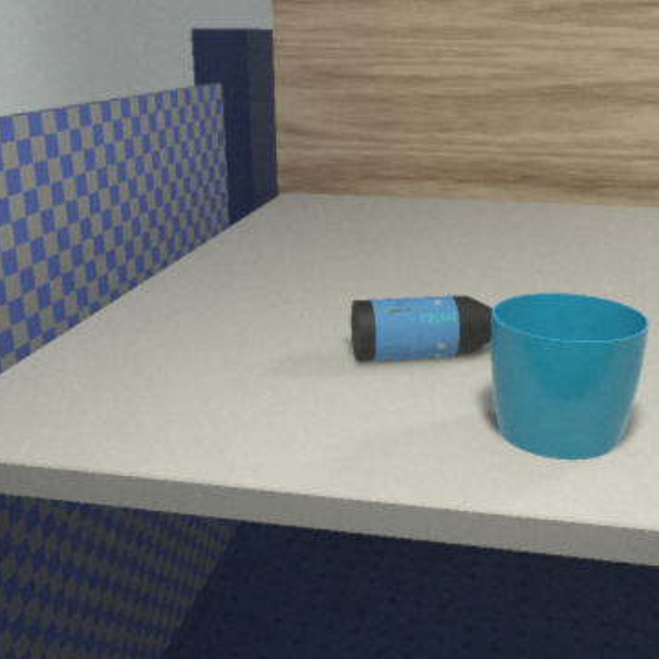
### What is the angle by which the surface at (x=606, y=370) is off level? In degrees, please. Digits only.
88

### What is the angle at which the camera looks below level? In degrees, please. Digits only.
20

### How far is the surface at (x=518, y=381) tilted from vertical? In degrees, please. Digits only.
5

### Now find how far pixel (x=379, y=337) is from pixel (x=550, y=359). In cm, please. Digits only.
21.8

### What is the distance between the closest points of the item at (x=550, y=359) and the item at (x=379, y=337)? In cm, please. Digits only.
9.5

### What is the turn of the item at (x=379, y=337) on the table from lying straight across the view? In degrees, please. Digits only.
7

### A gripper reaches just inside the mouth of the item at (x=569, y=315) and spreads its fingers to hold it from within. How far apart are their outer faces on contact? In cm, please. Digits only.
11.2

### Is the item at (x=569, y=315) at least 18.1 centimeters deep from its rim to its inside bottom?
Nope.

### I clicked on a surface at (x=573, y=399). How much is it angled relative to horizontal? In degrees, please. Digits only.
85

